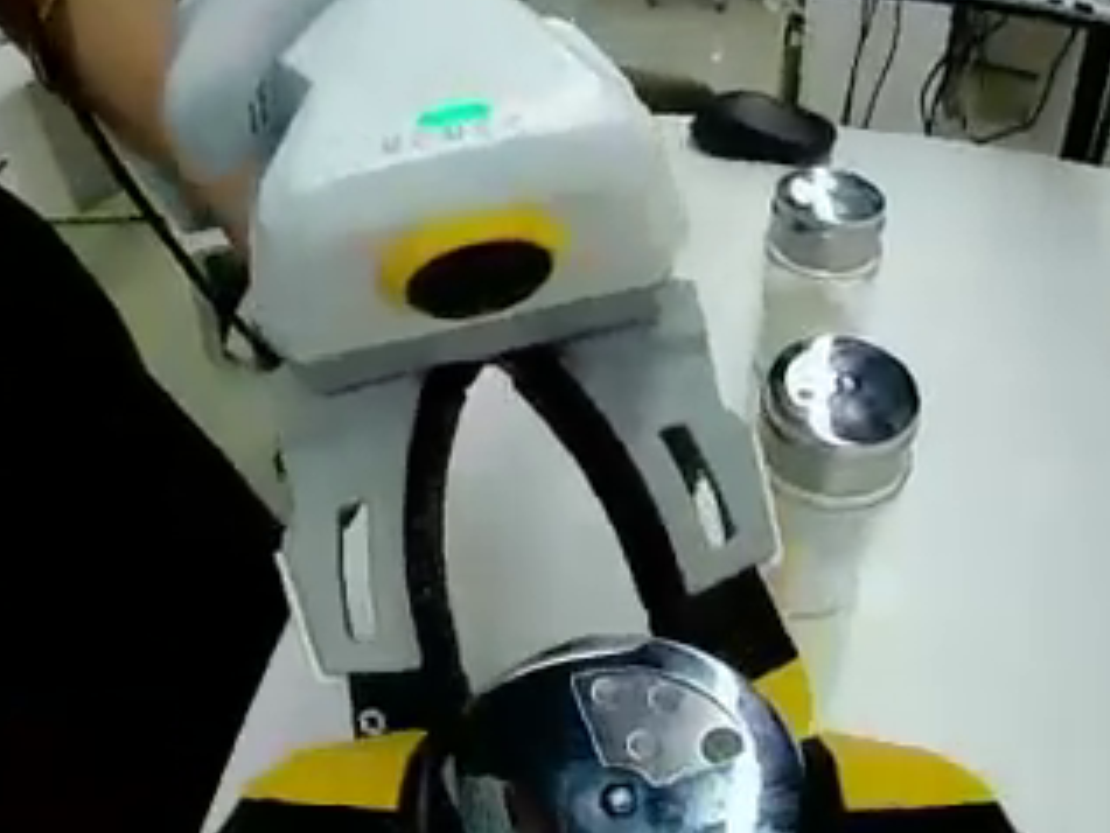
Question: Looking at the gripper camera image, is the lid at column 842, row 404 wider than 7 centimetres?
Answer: no

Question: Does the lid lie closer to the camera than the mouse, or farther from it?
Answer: closer

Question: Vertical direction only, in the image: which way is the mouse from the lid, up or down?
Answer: up

